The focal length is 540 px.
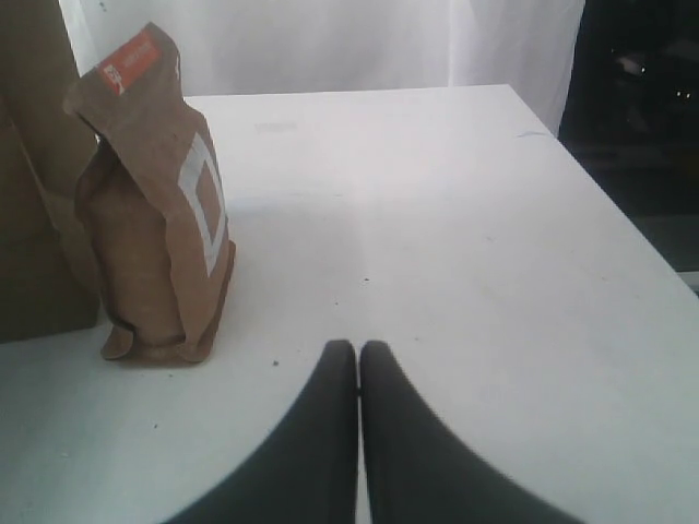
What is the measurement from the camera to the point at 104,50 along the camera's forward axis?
0.749 m

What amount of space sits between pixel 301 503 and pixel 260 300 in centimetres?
33.0

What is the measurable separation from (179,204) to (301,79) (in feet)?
1.780

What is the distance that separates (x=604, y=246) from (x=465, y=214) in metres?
0.113

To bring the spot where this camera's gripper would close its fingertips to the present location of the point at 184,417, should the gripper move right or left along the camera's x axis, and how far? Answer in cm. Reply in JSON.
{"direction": "left", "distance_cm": 9.2}

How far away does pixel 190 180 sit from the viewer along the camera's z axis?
1.025 feet

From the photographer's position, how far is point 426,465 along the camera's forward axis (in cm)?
7.2

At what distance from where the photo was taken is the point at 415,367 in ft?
1.098

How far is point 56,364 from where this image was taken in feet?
1.116

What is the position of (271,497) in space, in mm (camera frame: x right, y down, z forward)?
(-9, 30, 63)

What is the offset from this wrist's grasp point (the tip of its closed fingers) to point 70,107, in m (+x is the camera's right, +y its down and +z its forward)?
(-0.119, -0.089, 0.114)

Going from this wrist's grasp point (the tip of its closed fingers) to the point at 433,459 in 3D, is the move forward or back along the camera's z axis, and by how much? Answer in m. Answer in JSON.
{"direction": "back", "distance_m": 0.046}

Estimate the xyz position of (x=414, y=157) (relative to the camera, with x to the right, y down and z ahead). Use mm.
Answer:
(70, -88, 568)

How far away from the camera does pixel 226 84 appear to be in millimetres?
787

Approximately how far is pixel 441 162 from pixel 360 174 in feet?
0.289

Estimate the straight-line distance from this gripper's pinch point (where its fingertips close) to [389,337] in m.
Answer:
0.239

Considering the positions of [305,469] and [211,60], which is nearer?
[305,469]

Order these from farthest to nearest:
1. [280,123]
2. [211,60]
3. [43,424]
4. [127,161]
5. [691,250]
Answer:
[691,250] > [211,60] > [280,123] > [43,424] > [127,161]

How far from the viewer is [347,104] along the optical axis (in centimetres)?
69.2

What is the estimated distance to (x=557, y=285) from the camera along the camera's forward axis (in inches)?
15.63

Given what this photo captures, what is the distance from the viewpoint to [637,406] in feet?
1.020

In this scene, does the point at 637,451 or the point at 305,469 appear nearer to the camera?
the point at 305,469

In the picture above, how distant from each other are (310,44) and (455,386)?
0.582 m

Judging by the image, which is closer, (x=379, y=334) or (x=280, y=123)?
(x=379, y=334)

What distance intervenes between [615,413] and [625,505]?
0.056 meters

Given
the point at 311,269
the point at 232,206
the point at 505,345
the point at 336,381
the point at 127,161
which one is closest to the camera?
the point at 336,381

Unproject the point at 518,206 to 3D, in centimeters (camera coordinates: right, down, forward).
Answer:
(15.3, -3.0, 48.7)
